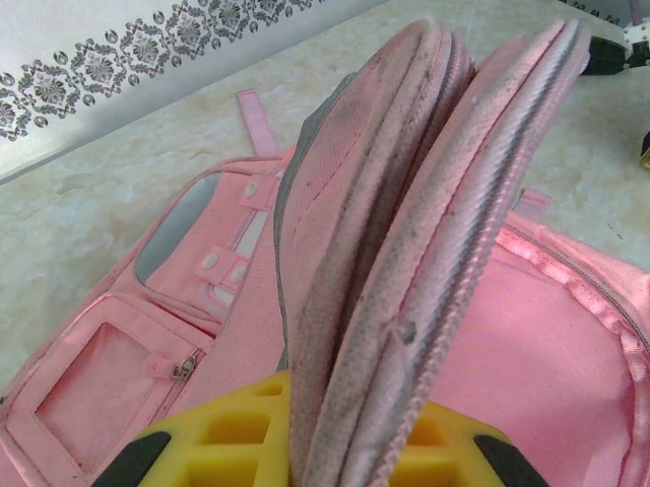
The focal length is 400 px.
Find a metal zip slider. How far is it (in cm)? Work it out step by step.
Location: (181, 370)
Opposite edges: (173, 379), (195, 357)
Apparent size = √((195 − 173)² + (379 − 357)²) = 31 px
Real size ≈ 1.8 cm
Depth = focal length × real size / apparent size = 400 × 1.8 / 31 = 23.2 cm
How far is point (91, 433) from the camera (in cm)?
24.4
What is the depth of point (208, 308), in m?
0.27
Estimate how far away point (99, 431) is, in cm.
24.4
